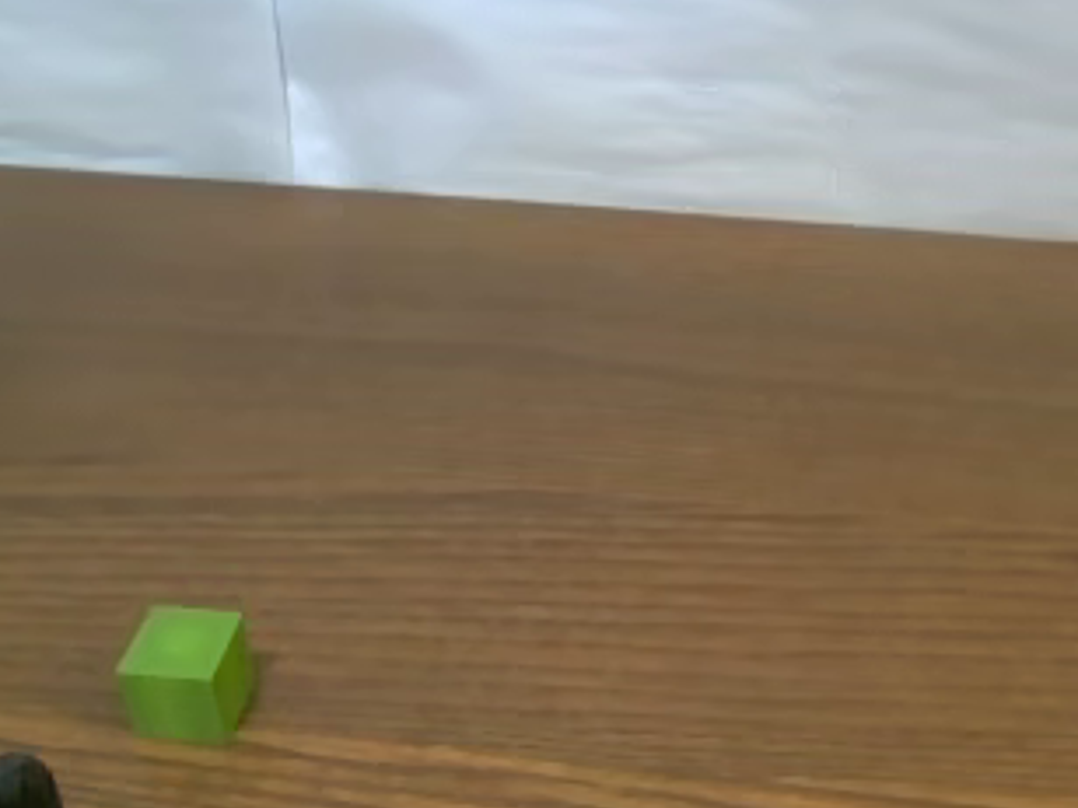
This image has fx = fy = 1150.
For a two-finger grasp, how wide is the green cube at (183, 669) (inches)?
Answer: I'd say 1.4 inches.
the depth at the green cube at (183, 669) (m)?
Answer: Roughly 0.312 meters.
